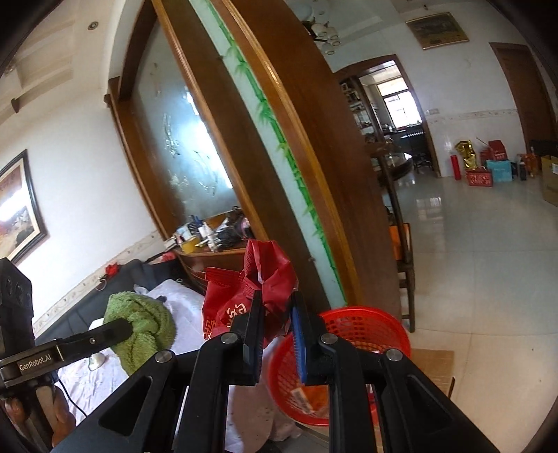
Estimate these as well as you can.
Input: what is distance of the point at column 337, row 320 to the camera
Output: 34.9 centimetres, roughly.
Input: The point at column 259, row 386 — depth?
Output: The point at column 259, row 386 sits about 35.2 centimetres away.
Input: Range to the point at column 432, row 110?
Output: 220.8 centimetres.
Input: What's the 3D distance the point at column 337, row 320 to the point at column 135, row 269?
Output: They're about 185.6 centimetres apart.
